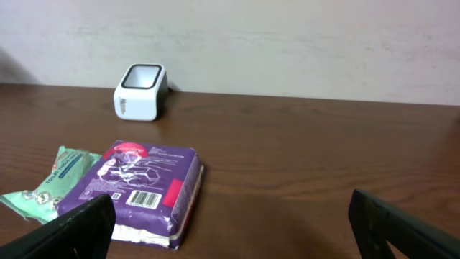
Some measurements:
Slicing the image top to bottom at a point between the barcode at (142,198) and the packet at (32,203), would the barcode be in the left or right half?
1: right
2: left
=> 1
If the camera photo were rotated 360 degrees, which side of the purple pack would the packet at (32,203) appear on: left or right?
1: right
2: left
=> 2
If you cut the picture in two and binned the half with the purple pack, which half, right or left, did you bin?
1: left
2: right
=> 1
